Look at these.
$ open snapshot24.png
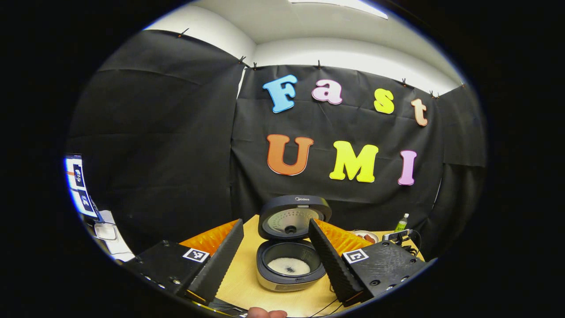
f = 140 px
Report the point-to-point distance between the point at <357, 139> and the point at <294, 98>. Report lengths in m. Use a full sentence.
The Euclidean distance from the point at <357, 139> to the point at <294, 98> measures 0.539 meters.
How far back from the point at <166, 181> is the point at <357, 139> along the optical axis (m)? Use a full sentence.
The difference in camera distance, the point at <357, 139> minus the point at <166, 181>, is 0.274 meters.
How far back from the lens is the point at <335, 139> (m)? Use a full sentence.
The camera is separated from the point at <335, 139> by 0.875 meters.
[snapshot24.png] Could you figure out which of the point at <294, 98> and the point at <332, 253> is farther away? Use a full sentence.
Measured from the camera, the farther of the point at <294, 98> and the point at <332, 253> is the point at <294, 98>.
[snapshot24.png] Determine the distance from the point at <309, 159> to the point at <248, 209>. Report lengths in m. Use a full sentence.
A straight line from the point at <309, 159> to the point at <248, 209> would be 0.616 meters long.
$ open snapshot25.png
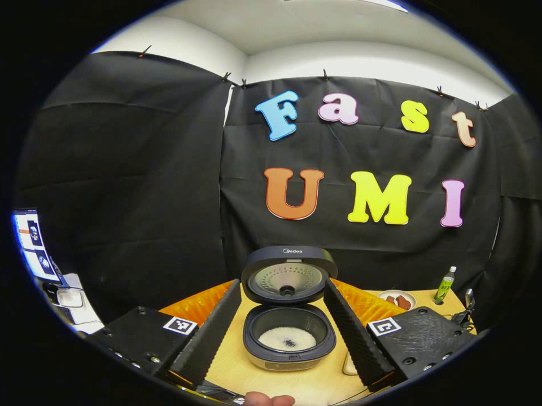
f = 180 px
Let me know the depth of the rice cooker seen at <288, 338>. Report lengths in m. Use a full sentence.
From the viewpoint of this photo, the rice cooker seen at <288, 338> is 0.372 meters away.
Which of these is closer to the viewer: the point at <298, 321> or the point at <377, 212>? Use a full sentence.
Comparing the point at <298, 321> with the point at <377, 212>, the nearer to the camera is the point at <298, 321>.
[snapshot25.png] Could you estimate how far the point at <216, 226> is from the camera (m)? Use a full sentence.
As far as I can tell, the point at <216, 226> is 1.009 meters from the camera.
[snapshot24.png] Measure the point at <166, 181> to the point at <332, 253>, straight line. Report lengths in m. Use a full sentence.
In the real scene, the point at <166, 181> and the point at <332, 253> are separated by 0.827 meters, point to point.
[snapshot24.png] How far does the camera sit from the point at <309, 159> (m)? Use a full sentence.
As far as I can tell, the point at <309, 159> is 0.908 meters from the camera.
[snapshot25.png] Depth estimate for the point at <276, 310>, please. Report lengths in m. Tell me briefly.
The depth at the point at <276, 310> is 0.409 meters.
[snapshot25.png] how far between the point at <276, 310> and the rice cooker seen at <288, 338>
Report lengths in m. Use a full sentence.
The distance of the point at <276, 310> from the rice cooker seen at <288, 338> is about 0.115 meters.
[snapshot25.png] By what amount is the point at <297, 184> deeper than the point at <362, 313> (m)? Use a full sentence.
Taking the point at <362, 313> as the reference, the point at <297, 184> is farther away by 0.823 meters.
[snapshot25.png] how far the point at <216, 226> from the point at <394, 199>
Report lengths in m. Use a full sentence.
The vector from the point at <216, 226> to the point at <394, 199> has a length of 0.979 meters.
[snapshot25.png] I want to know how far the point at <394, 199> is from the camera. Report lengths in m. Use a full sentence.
Looking through the camera, the point at <394, 199> is about 0.741 meters away.
